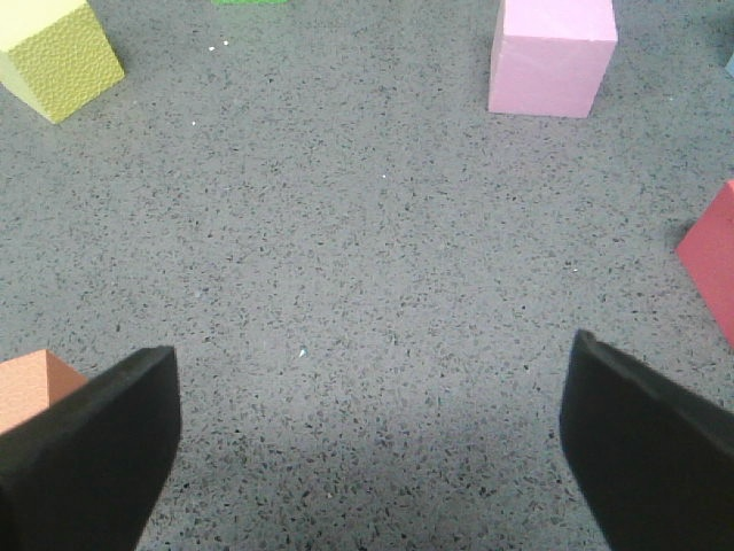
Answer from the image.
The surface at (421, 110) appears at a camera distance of 372 millimeters.
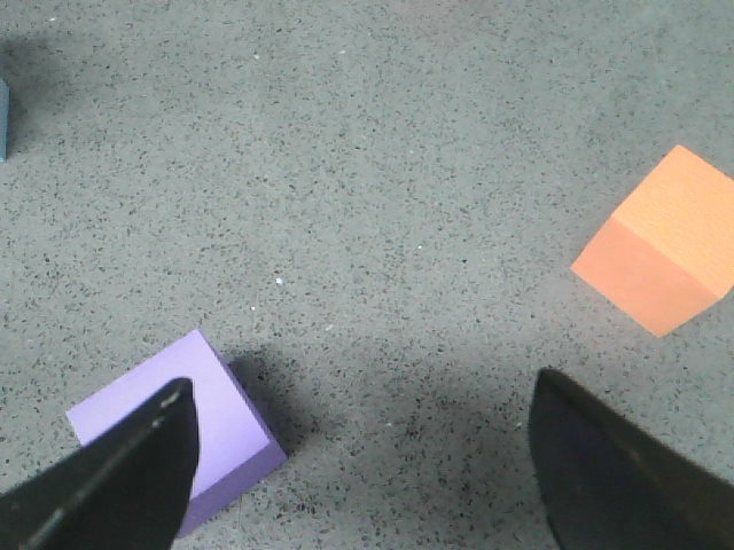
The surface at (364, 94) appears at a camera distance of 377 millimeters.
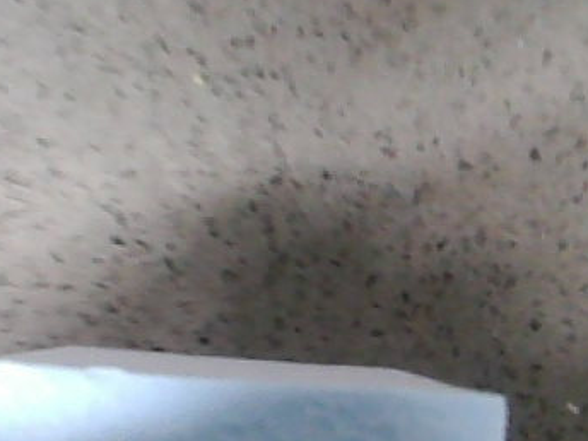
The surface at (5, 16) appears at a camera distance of 180 millimeters.
